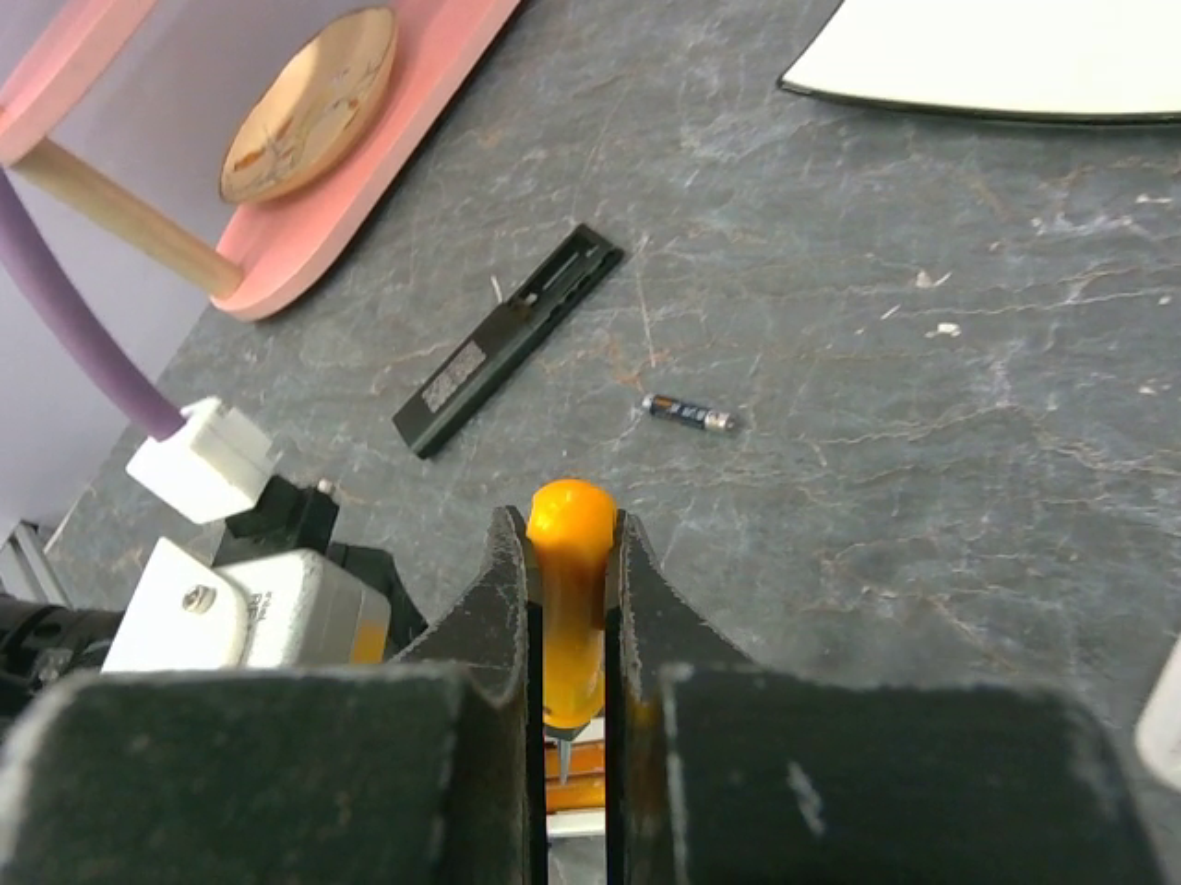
Measured along its longest side, the flat black bar is about 147 millimetres.
The z-distance from the camera to the tiny dark cylinder is 298 millimetres.
The z-distance from the camera to the flat black bar is 372 millimetres.
The tan round dish has a depth from the camera of 601 millimetres.
